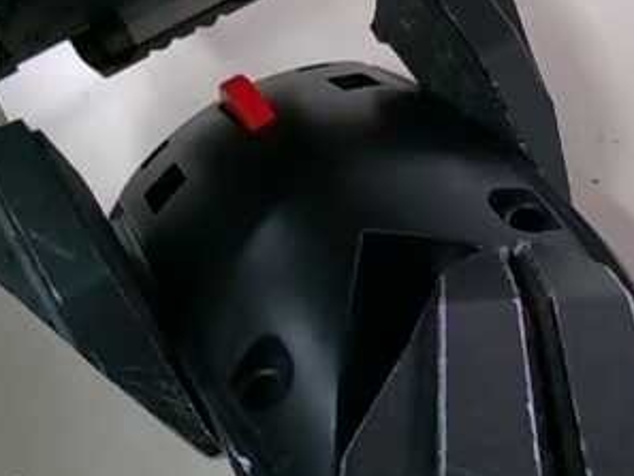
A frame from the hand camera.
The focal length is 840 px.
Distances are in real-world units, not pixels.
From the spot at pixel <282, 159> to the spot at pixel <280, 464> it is 45 mm.
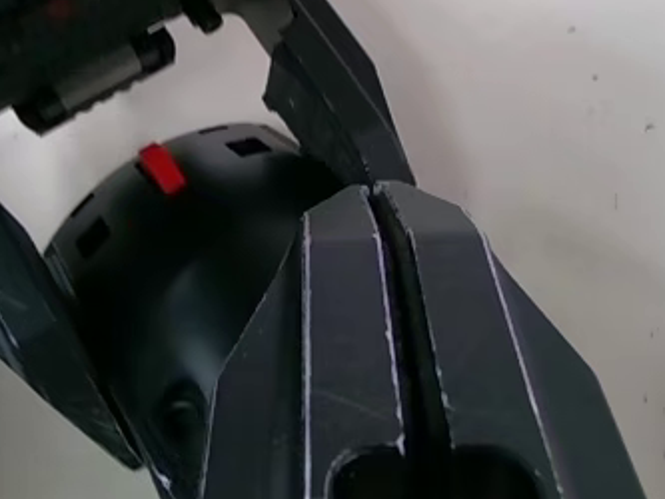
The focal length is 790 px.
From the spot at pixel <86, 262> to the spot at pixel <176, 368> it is 35 mm.
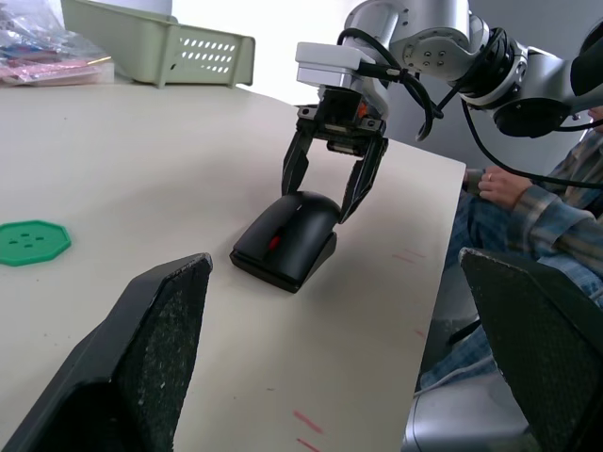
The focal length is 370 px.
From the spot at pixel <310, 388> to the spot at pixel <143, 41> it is 660 mm.
